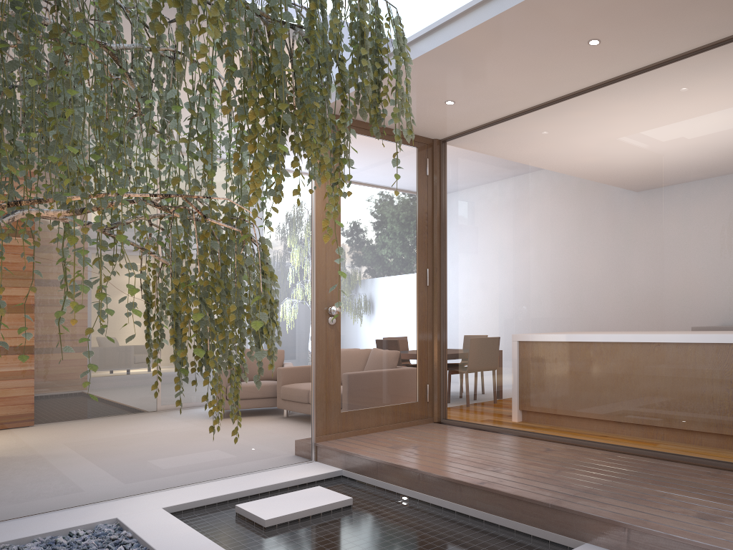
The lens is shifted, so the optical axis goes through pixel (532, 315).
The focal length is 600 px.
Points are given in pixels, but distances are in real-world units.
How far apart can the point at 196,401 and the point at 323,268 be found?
1.24 meters

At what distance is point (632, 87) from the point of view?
12.8ft

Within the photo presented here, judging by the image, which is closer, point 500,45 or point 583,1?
point 583,1

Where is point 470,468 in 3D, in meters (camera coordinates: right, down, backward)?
(-0.37, 0.90, -3.55)

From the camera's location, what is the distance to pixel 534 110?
4.50 meters

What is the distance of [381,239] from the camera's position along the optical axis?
487 cm

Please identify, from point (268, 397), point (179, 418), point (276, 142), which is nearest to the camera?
point (276, 142)

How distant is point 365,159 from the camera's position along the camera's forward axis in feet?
15.6

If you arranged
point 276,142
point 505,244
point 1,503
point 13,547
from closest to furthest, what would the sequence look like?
1. point 276,142
2. point 13,547
3. point 1,503
4. point 505,244

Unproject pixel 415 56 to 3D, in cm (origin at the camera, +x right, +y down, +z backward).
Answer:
(-76, -156, -363)

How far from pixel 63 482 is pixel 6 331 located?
0.88 metres

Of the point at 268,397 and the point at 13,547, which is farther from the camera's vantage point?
the point at 268,397

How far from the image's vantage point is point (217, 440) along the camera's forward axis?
3948mm

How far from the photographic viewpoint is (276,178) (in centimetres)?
142

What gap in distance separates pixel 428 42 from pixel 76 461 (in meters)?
3.10

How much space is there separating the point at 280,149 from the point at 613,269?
280cm

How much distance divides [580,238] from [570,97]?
3.31 feet

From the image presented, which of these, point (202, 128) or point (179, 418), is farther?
point (179, 418)

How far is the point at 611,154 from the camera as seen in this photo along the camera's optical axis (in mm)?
4006

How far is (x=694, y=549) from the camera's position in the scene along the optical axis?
234cm

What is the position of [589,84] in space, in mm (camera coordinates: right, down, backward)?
(334, -1573, -4090)

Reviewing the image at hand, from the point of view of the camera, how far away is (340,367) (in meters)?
4.59

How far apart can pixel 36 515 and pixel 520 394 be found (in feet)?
9.66
